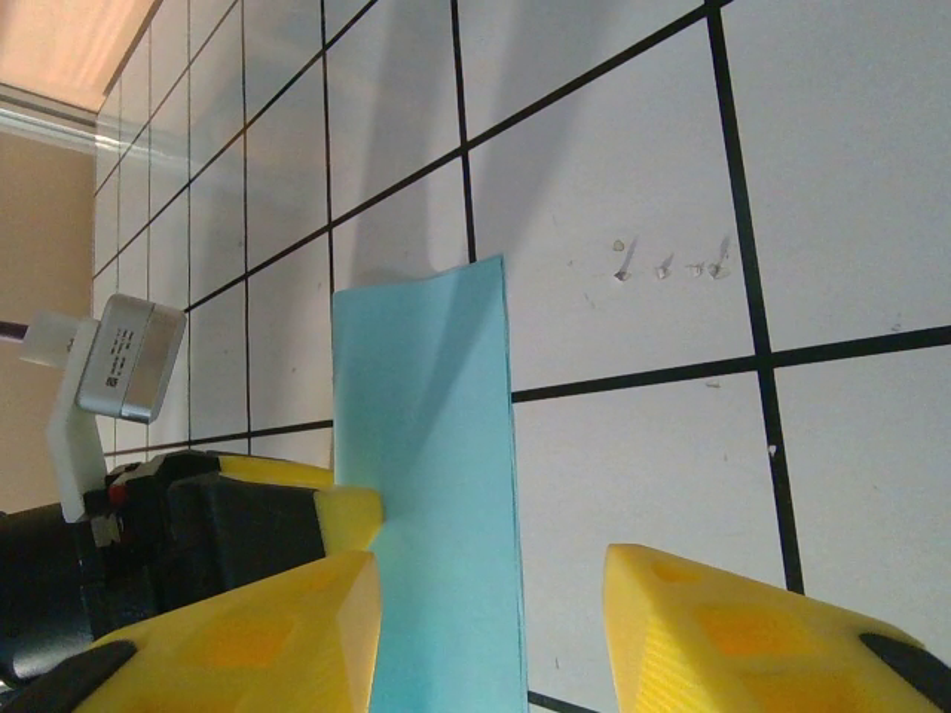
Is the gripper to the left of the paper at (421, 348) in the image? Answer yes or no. No.
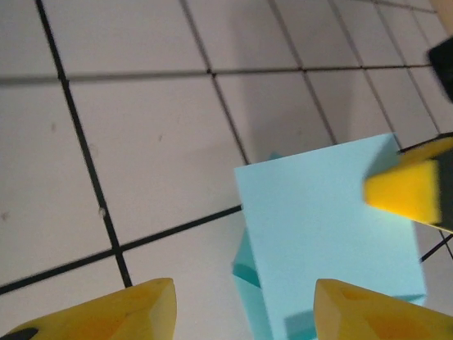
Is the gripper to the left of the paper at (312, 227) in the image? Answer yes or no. Yes.
